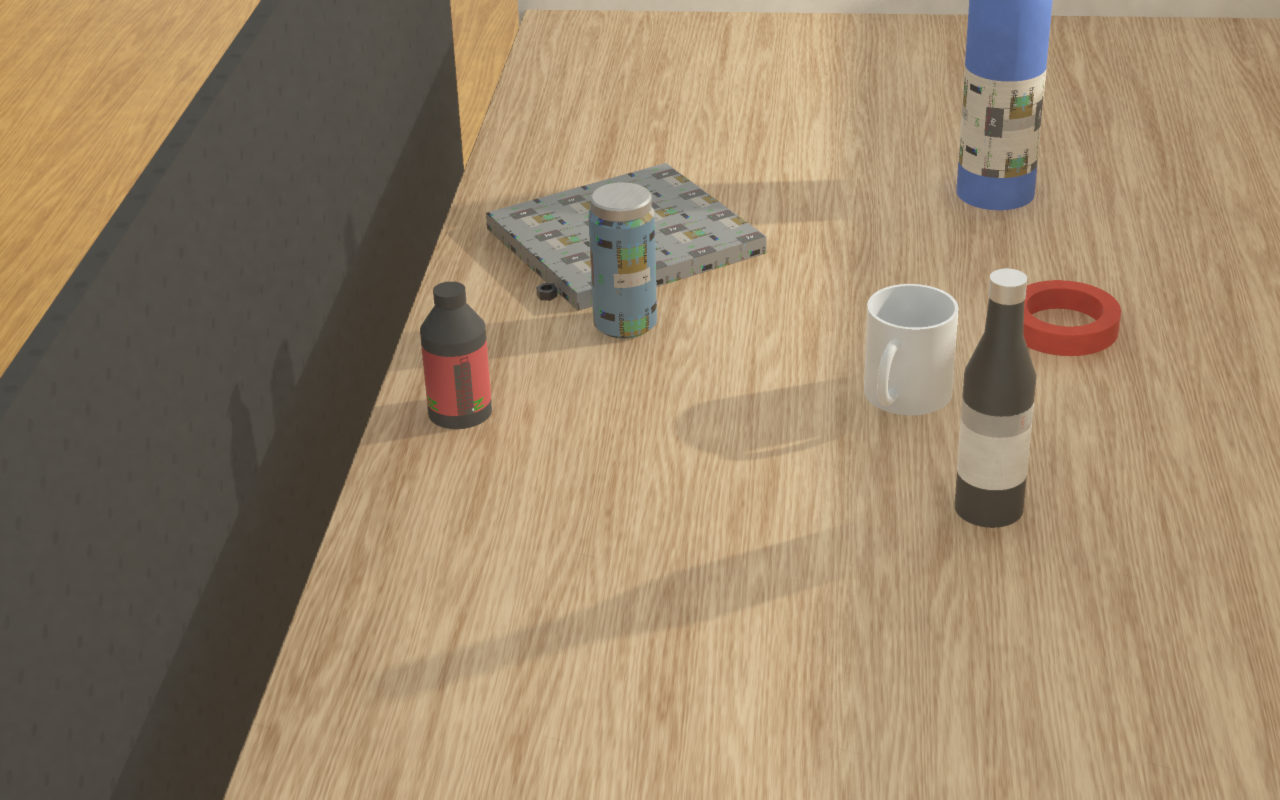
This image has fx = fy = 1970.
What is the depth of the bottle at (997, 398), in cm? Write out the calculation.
Actual size ≈ 5.8 cm
Opposite edges: (962, 395), (1033, 401)
Apparent size = √((1033 - 962)² + (401 - 395)²) = 71 px
Distance = focal length · actual size / apparent size = 1970 · 5.8 / 71 = 160.9 cm
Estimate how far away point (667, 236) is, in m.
2.127
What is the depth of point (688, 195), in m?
2.207
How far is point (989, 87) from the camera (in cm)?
213.1
